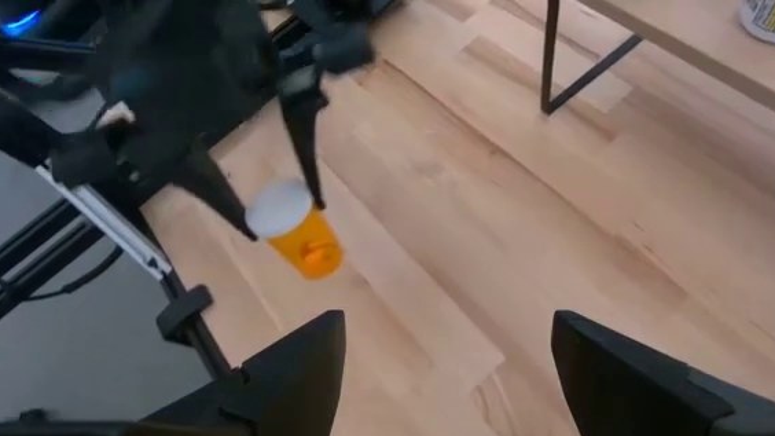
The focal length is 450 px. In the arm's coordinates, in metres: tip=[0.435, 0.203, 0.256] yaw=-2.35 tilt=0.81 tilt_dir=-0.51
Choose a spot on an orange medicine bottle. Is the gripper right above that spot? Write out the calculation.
Orange medicine bottle: at (300, 238)
Spot straight below the gripper: (518, 406)
Error right in the picture ~ -0.128 m
Error up in the picture ~ 0.103 m
Picture right, in the arm's axes = (cos(yaw), sin(yaw)) = (cos(-2.35), sin(-2.35)) = (-0.703, -0.711)
Picture up, in the arm's axes = (-sin(yaw), cos(yaw)) = (0.711, -0.703)
Move = error right * picture right + error up * picture up = -0.128 * (-0.703, -0.711) + 0.103 * (0.711, -0.703) = (0.163, 0.019) m
Goal = tip + move = (0.435, 0.203) + (0.163, 0.019) = (0.598, 0.222) m
Distance to move = sqrt(0.163**2 + 0.019**2) = 0.164 m
Lined up (within 0.02 m)? 0.164 >= 0.02, so no
